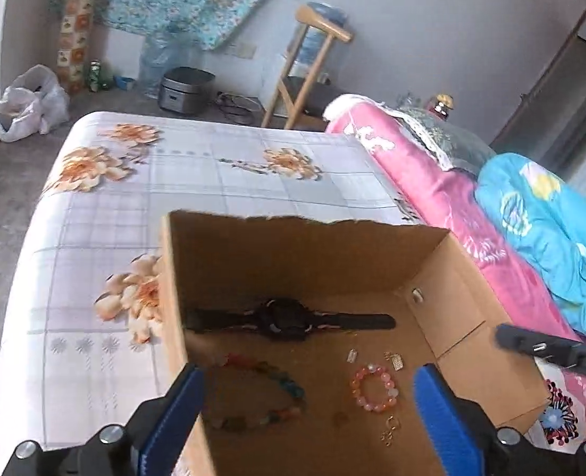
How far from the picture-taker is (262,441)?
0.722 ft

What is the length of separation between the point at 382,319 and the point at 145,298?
0.839 ft

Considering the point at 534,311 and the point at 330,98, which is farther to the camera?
the point at 330,98

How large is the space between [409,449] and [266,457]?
144 mm

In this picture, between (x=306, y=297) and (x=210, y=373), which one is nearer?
(x=210, y=373)

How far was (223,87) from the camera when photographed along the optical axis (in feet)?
6.135

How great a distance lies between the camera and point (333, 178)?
0.573 m

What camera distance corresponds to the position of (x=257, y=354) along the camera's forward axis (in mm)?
276

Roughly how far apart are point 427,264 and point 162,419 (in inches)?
14.07

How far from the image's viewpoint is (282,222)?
0.824 ft

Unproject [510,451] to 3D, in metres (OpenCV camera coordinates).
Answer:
(0.055, 0.051, 0.055)

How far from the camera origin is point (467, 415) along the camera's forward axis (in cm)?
7.3

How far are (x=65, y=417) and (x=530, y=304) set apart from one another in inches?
27.02

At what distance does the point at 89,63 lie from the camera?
139.4 cm

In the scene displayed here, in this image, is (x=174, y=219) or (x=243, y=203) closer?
(x=174, y=219)

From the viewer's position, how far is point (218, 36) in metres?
1.603

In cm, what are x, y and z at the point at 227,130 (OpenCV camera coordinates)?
(-12.2, -20.2, 58.0)
